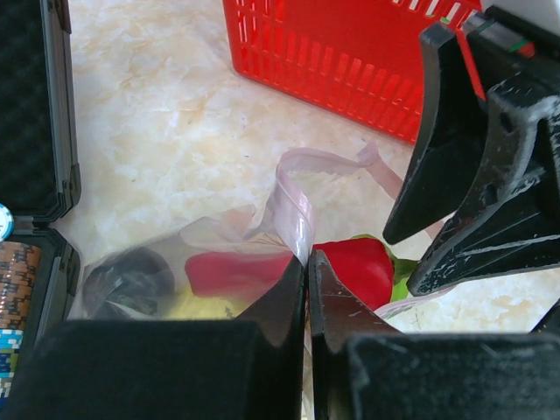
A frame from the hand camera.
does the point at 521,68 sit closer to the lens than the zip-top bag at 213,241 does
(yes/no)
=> Yes
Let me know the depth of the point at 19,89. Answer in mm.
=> 336
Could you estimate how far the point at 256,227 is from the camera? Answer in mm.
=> 414
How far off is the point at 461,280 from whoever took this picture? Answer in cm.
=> 18.2
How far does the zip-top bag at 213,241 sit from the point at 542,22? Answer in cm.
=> 33.7
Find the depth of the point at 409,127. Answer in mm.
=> 458
